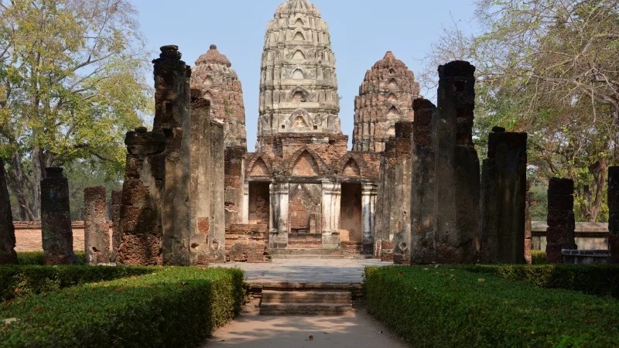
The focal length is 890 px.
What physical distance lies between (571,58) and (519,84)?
1.93m

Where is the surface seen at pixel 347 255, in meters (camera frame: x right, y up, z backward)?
(1.38, -2.93, -31.98)

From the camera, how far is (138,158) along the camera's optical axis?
513 inches

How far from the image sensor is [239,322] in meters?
13.0

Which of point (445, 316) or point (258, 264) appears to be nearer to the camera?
point (445, 316)

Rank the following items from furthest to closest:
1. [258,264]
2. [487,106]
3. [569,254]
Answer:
[487,106], [258,264], [569,254]

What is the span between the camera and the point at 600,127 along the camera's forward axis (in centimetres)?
1981

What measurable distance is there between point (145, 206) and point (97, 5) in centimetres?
2342

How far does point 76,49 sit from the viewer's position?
33.4 metres

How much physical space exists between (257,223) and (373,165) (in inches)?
502

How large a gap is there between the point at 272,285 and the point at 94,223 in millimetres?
9960

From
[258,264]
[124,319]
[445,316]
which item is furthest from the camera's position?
[258,264]

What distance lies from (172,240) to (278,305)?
2180mm

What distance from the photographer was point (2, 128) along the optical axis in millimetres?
32969

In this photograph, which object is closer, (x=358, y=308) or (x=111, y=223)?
(x=358, y=308)

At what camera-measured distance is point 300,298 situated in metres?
14.9

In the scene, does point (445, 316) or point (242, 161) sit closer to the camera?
point (445, 316)

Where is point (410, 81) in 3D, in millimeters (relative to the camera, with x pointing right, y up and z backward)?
(6132, 5615, -54094)

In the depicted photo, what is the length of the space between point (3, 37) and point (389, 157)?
16.2m

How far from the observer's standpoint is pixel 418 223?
16.5 meters

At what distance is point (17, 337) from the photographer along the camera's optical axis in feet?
17.4

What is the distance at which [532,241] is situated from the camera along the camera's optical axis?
1134 inches

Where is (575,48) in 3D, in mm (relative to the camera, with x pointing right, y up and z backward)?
(4693, 2220, -15727)
